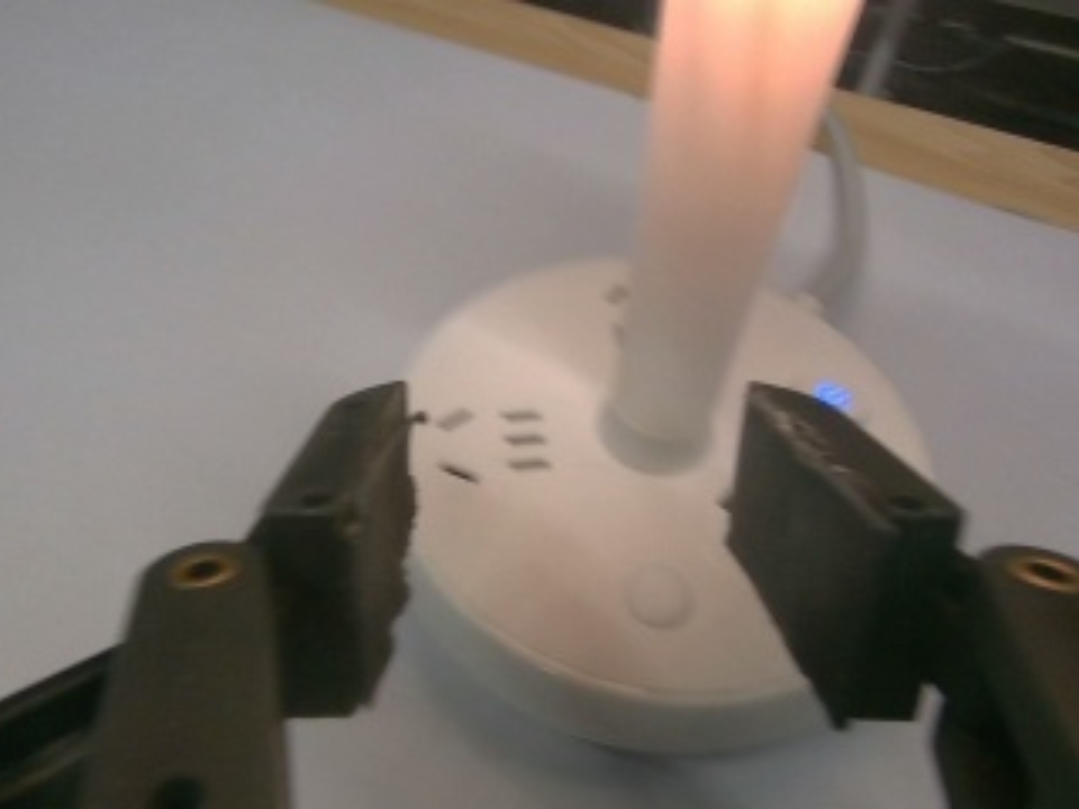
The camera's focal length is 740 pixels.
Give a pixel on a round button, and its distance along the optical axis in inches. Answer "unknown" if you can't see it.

column 662, row 598, 5.2 inches

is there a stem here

yes

